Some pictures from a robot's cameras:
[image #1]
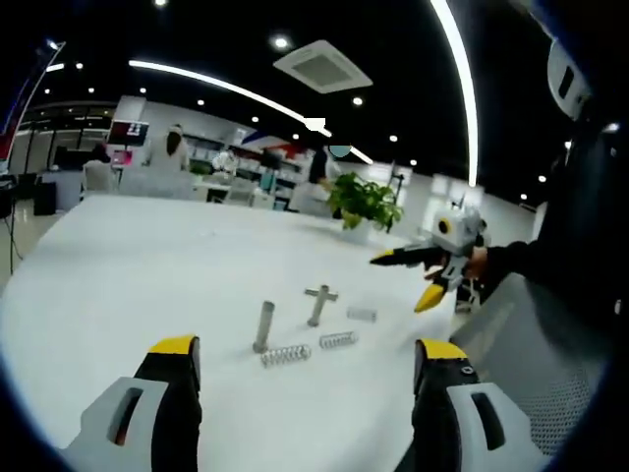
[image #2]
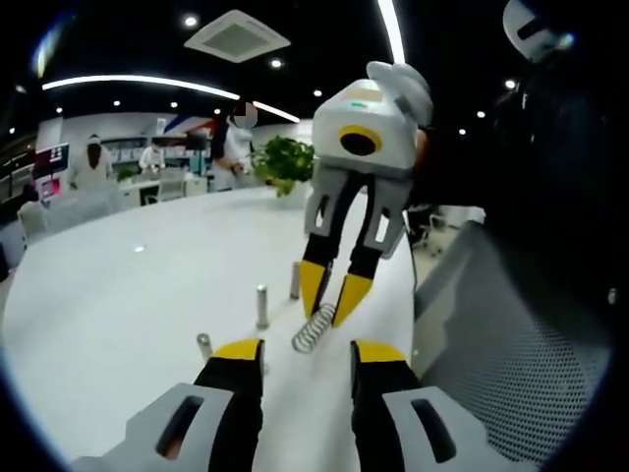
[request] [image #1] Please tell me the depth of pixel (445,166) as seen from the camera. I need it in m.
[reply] 3.85 metres.
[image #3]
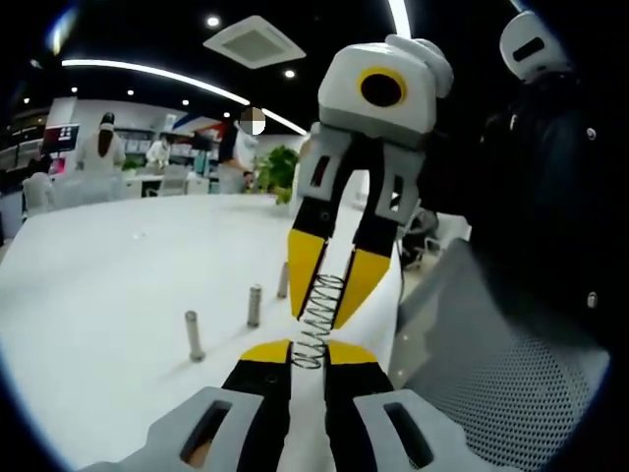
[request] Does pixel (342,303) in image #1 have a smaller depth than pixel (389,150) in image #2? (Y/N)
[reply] N.
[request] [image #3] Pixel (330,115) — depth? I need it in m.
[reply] 0.12 metres.
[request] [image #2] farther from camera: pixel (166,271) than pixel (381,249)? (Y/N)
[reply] Y.
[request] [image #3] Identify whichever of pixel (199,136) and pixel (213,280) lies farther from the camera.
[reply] Pixel (199,136).
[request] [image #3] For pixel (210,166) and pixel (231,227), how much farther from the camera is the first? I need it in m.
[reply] 3.12 metres.
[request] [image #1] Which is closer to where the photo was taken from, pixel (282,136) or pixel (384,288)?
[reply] Pixel (384,288).
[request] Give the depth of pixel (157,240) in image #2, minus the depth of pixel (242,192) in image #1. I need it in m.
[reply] -2.60 metres.
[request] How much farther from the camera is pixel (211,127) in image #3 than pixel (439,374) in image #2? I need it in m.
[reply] 3.98 metres.
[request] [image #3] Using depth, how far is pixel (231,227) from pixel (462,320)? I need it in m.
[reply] 0.64 metres.
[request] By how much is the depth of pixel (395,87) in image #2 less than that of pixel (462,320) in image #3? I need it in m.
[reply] 0.08 metres.
